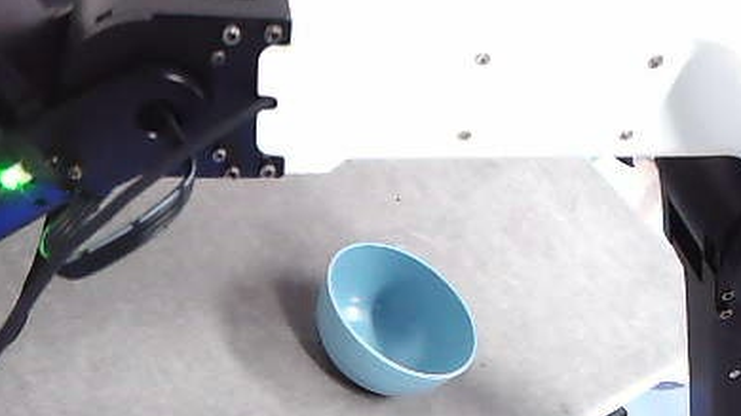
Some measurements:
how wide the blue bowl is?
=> It measures about 11.5 cm.
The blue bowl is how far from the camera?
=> The camera is 64.5 cm from the blue bowl.
